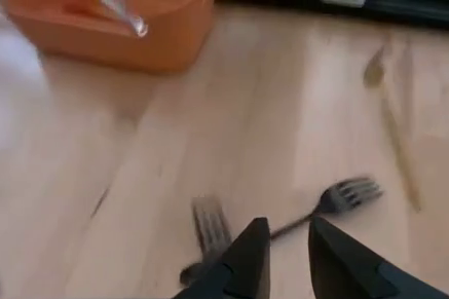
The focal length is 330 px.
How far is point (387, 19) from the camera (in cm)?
40.5
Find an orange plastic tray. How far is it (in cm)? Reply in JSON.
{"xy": [73, 29], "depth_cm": 31.3}
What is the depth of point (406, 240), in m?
0.25
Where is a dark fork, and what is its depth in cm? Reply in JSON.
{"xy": [353, 191], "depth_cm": 26.3}
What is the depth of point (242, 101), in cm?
32.6
